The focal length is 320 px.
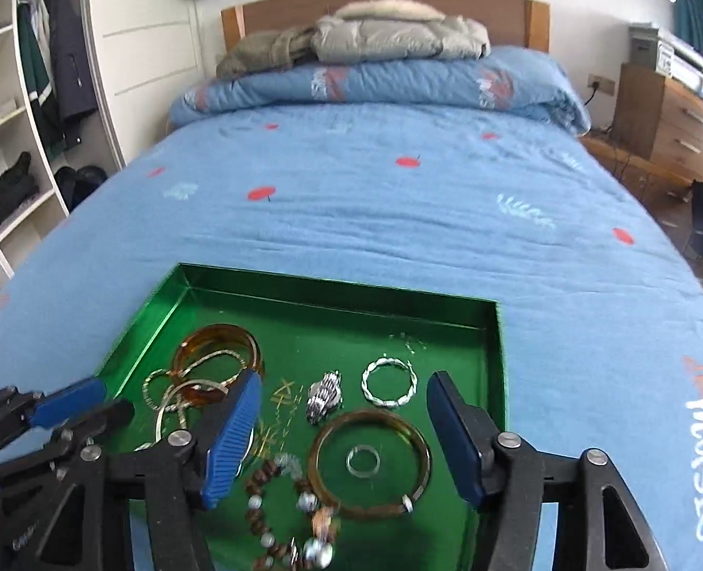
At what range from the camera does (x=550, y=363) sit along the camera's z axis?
0.743 feet

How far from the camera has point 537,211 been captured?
0.409 meters

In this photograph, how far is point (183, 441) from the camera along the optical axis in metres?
0.069

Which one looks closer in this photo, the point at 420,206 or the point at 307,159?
the point at 420,206

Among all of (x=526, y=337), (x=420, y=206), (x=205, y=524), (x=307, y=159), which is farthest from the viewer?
(x=307, y=159)

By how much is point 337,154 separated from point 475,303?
1.426ft

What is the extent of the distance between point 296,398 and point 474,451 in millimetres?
171

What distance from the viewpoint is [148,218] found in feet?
1.475

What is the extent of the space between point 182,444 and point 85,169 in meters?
1.645

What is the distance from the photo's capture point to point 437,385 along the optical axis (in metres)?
0.099

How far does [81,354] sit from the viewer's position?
248 millimetres

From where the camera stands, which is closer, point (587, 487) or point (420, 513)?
point (587, 487)

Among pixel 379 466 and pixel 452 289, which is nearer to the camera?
pixel 379 466

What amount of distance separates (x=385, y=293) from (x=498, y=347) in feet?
0.318

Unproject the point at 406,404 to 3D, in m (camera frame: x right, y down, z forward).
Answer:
(0.039, 0.083, 0.212)

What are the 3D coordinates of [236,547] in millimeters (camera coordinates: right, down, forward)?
(-69, 159, 138)

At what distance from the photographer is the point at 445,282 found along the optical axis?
30.7 cm

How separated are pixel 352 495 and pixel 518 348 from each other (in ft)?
0.573

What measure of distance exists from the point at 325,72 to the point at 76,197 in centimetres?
116.7

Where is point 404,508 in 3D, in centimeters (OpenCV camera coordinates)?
(3.1, 12.6, 15.0)

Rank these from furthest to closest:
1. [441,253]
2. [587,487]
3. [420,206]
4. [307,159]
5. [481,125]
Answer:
[481,125] → [307,159] → [420,206] → [441,253] → [587,487]

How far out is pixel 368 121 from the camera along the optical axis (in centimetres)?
74.6

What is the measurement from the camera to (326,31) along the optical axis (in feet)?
2.700
